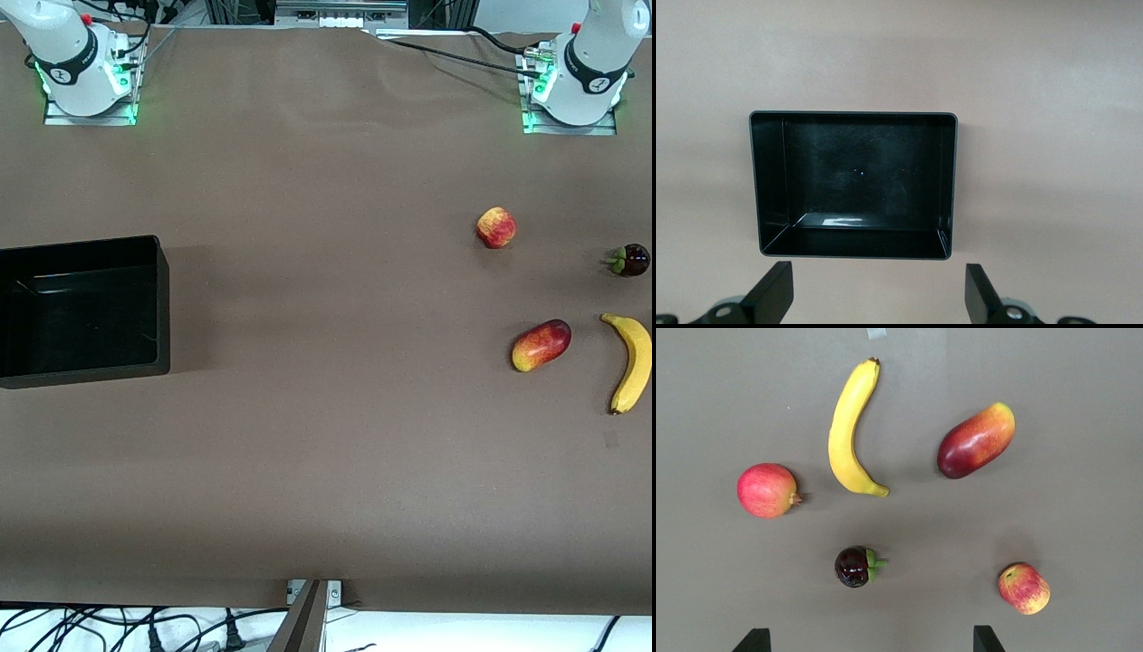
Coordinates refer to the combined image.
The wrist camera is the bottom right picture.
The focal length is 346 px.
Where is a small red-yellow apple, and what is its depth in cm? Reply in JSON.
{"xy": [1025, 589], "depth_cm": 49.9}
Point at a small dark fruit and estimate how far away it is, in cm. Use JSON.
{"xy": [852, 567], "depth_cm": 50.4}
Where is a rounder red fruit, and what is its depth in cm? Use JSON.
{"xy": [767, 490], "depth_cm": 45.2}
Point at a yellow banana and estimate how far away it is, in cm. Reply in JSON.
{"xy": [849, 434], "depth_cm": 46.7}
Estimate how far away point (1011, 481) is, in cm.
51.4
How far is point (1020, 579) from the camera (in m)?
0.51
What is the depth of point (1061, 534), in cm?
53.9
